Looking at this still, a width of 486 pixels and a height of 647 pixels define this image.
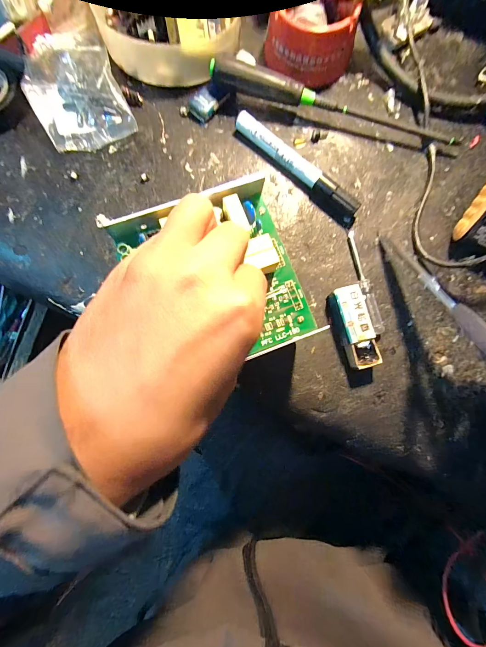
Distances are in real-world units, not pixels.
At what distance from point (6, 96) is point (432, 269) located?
0.422 meters

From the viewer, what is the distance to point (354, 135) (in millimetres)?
294

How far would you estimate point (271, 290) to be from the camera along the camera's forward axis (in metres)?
0.203

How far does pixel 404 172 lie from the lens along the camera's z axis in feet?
0.942

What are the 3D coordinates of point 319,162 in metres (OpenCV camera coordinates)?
(0.073, -0.155, 0.287)

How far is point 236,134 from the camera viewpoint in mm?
289

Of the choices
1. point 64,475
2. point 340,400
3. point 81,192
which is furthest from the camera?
point 81,192

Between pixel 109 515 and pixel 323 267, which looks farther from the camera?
pixel 323 267

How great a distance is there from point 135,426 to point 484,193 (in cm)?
31.3

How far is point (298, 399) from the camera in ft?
0.830

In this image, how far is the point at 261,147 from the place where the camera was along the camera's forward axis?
278 mm

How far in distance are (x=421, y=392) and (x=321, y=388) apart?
84mm

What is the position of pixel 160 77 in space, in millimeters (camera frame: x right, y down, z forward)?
(-79, -236, 286)

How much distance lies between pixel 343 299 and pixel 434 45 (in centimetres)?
30.6

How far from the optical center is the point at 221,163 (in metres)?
0.283

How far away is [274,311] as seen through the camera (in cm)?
20.1

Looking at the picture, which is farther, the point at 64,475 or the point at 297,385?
the point at 297,385

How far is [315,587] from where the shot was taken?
286 millimetres

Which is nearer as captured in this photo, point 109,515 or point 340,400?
point 109,515

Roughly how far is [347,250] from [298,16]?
212 millimetres

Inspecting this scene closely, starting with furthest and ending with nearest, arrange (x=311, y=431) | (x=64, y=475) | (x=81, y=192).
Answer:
(x=311, y=431) > (x=81, y=192) > (x=64, y=475)

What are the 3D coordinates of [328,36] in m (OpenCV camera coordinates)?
(0.076, -0.257, 0.266)

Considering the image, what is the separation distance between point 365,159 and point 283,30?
5.37 inches
